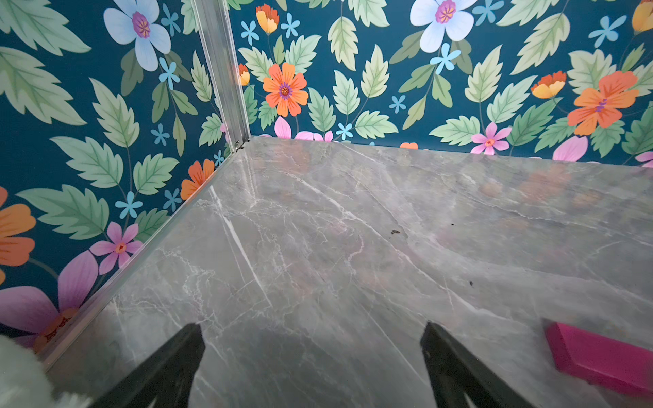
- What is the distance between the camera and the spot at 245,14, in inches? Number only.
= 14.6
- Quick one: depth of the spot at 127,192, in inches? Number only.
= 11.1
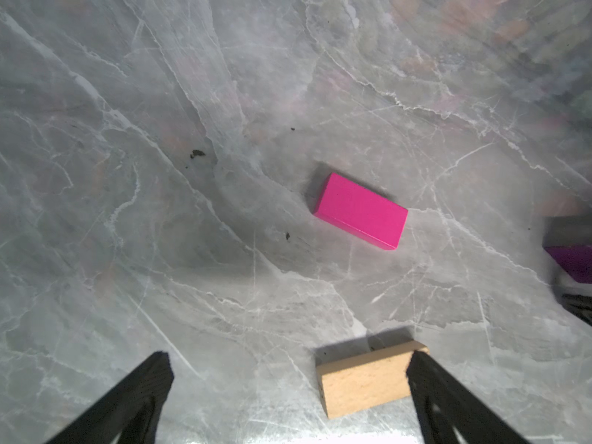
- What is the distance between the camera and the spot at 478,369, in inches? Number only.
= 7.2
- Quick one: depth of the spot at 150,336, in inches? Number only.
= 6.0
